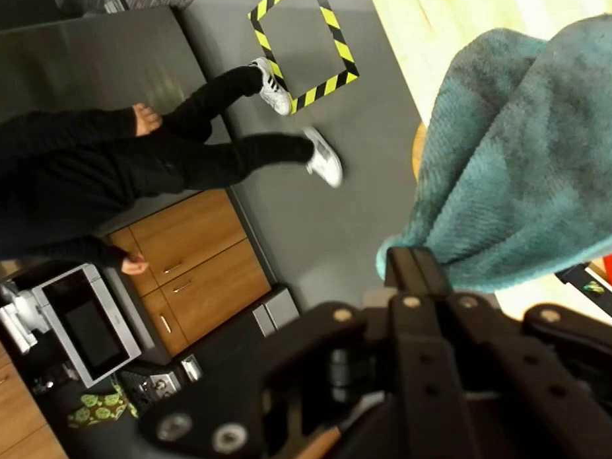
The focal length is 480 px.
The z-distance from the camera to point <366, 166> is 7.3 feet.
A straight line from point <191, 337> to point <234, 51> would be 5.1 feet long.
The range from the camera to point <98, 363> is 8.6 feet.
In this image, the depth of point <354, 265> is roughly 8.6 feet.
